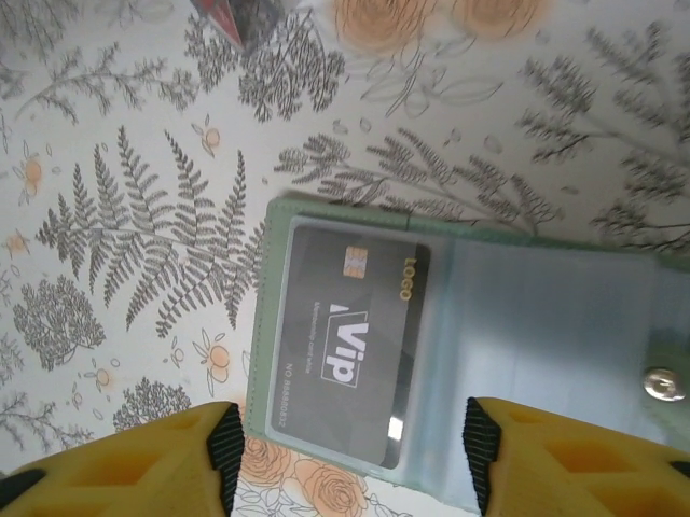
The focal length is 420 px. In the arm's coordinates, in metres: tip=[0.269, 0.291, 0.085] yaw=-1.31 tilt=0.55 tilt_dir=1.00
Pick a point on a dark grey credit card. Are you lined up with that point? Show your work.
Dark grey credit card: pixel (345, 345)
Spot straight below the gripper: (418, 350)
Offset right in the picture ≈ -0.029 m
Offset up in the picture ≈ -0.001 m
Picture right, in the arm's axes = (cos(yaw), sin(yaw)) = (cos(-1.31), sin(-1.31)) = (0.258, -0.966)
Picture up, in the arm's axes = (-sin(yaw), cos(yaw)) = (0.966, 0.258)
Move = offset right * picture right + offset up * picture up = -0.029 * (0.258, -0.966) + (-0.001) * (0.966, 0.258) = (-0.008, 0.028) m
Target = tip + move = (0.269, 0.291) + (-0.008, 0.028) = (0.261, 0.319) m
Distance to move = sqrt((-0.008)^2 + 0.028^2) = 0.029 m
Lined up (within 0.02 m)? 0.029 >= 0.02, so no
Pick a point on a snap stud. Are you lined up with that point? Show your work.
Snap stud: pixel (660, 380)
Spot straight below the gripper: (418, 350)
Offset right in the picture ≈ 0.073 m
Offset up in the picture ≈ -0.003 m
Picture right, in the arm's axes = (cos(yaw), sin(yaw)) = (cos(-1.31), sin(-1.31)) = (0.258, -0.966)
Picture up, in the arm's axes = (-sin(yaw), cos(yaw)) = (0.966, 0.258)
Move = offset right * picture right + offset up * picture up = 0.073 * (0.258, -0.966) + (-0.003) * (0.966, 0.258) = (0.016, -0.071) m
Target = tip + move = (0.269, 0.291) + (0.016, -0.071) = (0.285, 0.220) m
Distance to move = sqrt(0.016^2 + (-0.071)^2) = 0.073 m
Lined up (within 0.02 m)? 0.073 >= 0.02, so no
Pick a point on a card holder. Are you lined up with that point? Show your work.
Card holder: pixel (539, 334)
Spot straight below the gripper: (418, 350)
Offset right in the picture ≈ 0.039 m
Offset up in the picture ≈ 0.008 m
Picture right, in the arm's axes = (cos(yaw), sin(yaw)) = (cos(-1.31), sin(-1.31)) = (0.258, -0.966)
Picture up, in the arm's axes = (-sin(yaw), cos(yaw)) = (0.966, 0.258)
Move = offset right * picture right + offset up * picture up = 0.039 * (0.258, -0.966) + 0.008 * (0.966, 0.258) = (0.018, -0.036) m
Target = tip + move = (0.269, 0.291) + (0.018, -0.036) = (0.287, 0.255) m
Distance to move = sqrt(0.018^2 + (-0.036)^2) = 0.040 m
Lined up (within 0.02 m)? 0.040 >= 0.02, so no
